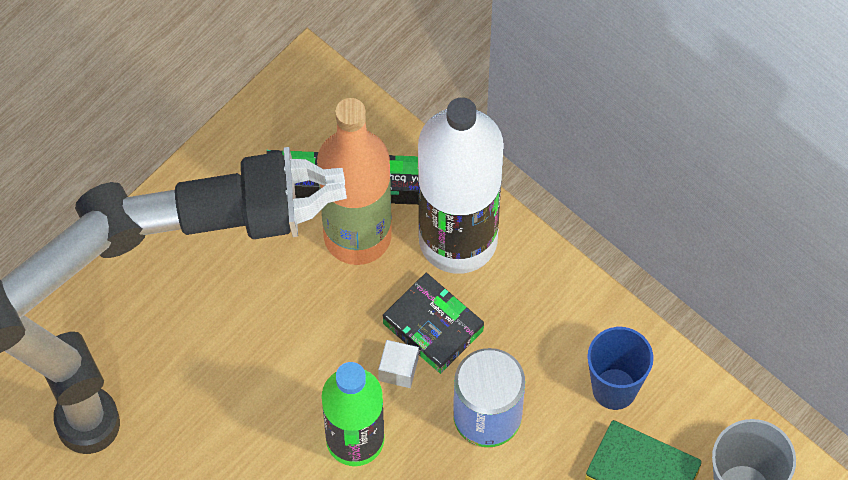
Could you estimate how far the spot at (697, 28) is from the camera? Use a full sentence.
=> The distance between the camera and the spot at (697, 28) comes out to 3.15 m.
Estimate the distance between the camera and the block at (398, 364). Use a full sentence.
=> The estimated depth of the block at (398, 364) from the camera is 2.84 m.
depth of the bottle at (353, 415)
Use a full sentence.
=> The bottle at (353, 415) is at a depth of 2.70 m.
